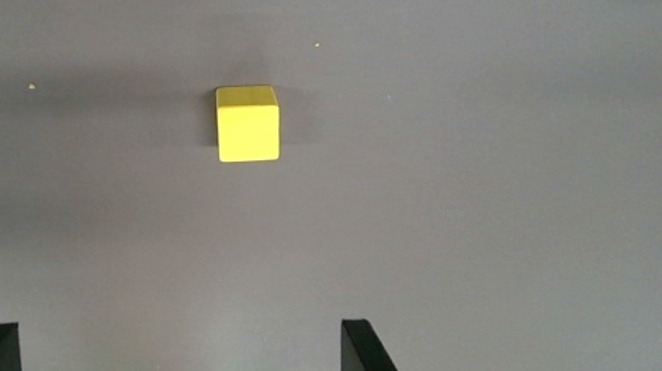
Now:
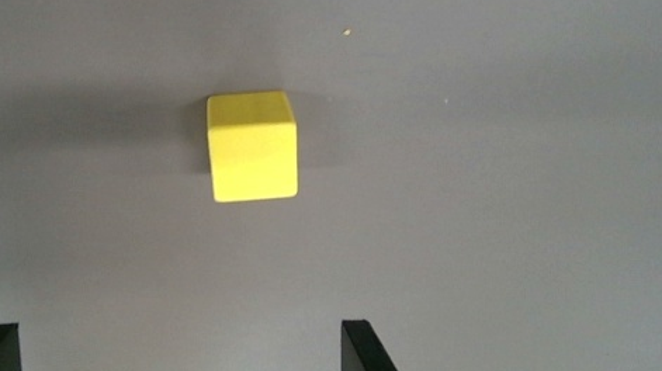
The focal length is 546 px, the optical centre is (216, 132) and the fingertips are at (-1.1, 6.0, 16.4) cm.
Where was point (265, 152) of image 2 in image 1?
[256, 125]
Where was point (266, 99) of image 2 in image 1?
[258, 90]
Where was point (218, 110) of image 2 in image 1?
[223, 97]
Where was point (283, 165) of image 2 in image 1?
[269, 135]
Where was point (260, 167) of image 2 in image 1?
[252, 137]
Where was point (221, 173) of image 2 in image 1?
[224, 140]
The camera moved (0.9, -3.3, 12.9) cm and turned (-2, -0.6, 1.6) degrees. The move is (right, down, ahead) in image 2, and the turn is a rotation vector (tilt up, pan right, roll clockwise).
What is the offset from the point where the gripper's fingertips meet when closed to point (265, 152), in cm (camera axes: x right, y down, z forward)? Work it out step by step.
In image 1: (256, 125)
Lens distortion: small
Without the rotation = (256, 125) rotated by (2, 0.6, -1.6) degrees = (261, 105)
Disparity in y = 105 − 152 = -47 px
Pixels from centre = 105 − 132 = -27 px
Depth = (focal length × move down − pixels from centre × move ahead) ÷ disparity = (546 × (-3.3) − (-27) × 12.9) ÷ (-47) = (-1801.8 − (-348.3)) ÷ (-47) = -1453.5 ÷ (-47) = 30.9 cm
Right of the camera = (x − centre x) × depth ÷ focal length = (265 − 216) × 30.9 ÷ 546 = 2.8 cm
Down from the camera = (y − centre y) × depth ÷ focal length = (152 − 132) × 30.9 ÷ 546 = 1.1 cm
Offset = (right, down, depth) − fingertips = (2.8, 1.1, 30.9) − (-1.1, 6.0, 16.4) = (3.9, -4.9, 14.5) cm
Between the fingers? no
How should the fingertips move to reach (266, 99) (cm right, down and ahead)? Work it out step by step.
In image 1: (258, 90)
Lens distortion: small
Without the rotation = (258, 90) rotated by (2, 0.6, -1.6) degrees = (262, 69)
Disparity in y = 69 − 99 = -30 px
Pixels from centre = 69 − 132 = -63 px
Depth = (focal length × move down − pixels from centre × move ahead) ÷ disparity = (546 × (-3.3) − (-63) × 12.9) ÷ (-30) = (-1801.8 − (-812.7)) ÷ (-30) = -989.1 ÷ (-30) = 33.0 cm
Right of the camera = (x − centre x) × depth ÷ focal length = (266 − 216) × 33.0 ÷ 546 = 3.0 cm
Down from the camera = (y − centre y) × depth ÷ focal length = (99 − 132) × 33.0 ÷ 546 = -2.0 cm
Offset = (right, down, depth) − fingertips = (3.0, -2.0, 33.0) − (-1.1, 6.0, 16.4) = (4.1, -8.0, 16.6) cm
Between the fingers? no
